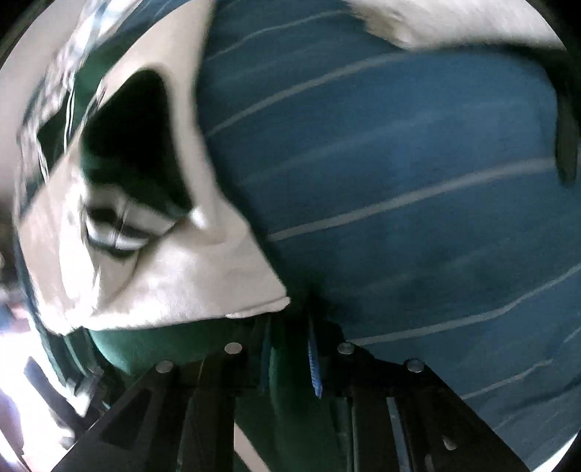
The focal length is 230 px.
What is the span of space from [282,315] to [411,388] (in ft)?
0.254

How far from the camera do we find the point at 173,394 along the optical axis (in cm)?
4.8

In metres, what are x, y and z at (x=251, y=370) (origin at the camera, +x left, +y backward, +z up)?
(0.014, -0.065, -0.045)

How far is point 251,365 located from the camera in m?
0.068

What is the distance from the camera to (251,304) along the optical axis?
103 mm

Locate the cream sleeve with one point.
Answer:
[162, 276]

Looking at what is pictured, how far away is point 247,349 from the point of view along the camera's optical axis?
0.250ft

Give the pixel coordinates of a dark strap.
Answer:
[566,136]

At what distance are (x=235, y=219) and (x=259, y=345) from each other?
0.056 meters

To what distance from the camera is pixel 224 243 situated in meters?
0.100

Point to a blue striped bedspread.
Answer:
[402,181]

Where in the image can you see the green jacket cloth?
[284,365]

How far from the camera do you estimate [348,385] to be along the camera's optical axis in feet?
0.179

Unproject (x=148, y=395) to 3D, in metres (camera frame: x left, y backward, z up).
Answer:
(0.045, -0.045, -0.048)

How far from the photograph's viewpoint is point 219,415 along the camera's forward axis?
0.137 feet

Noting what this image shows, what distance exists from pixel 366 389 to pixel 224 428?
4.0 centimetres

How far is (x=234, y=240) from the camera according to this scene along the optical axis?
10.1cm

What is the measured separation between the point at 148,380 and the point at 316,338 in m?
0.065
